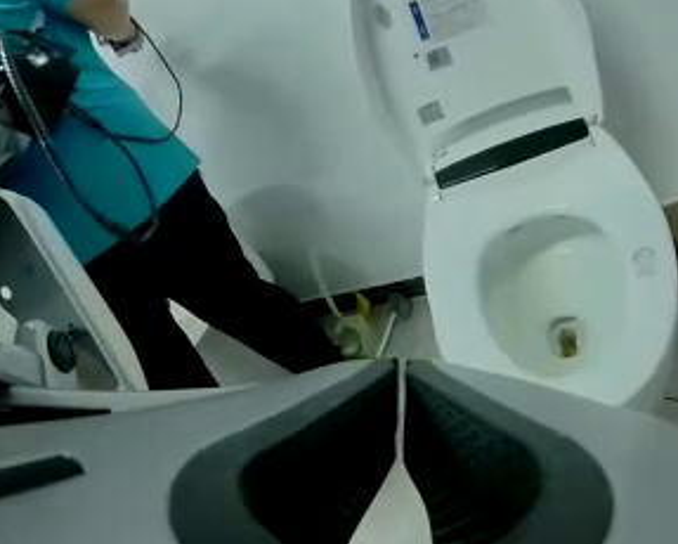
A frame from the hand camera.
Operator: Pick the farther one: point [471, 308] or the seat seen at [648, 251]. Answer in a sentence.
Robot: Between the seat seen at [648, 251] and point [471, 308], the one that lies farther from the camera is point [471, 308].
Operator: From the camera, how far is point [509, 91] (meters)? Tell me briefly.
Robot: The z-distance from the camera to point [509, 91] is 0.537 m.
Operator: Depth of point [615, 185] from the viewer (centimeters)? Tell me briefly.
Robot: The depth of point [615, 185] is 41.5 cm.
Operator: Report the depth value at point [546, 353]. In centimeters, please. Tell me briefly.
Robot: The z-distance from the camera to point [546, 353] is 62.3 cm.
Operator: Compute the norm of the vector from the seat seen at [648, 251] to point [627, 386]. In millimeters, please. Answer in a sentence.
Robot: The seat seen at [648, 251] and point [627, 386] sit about 175 mm from each other.
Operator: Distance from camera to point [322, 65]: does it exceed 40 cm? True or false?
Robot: True.
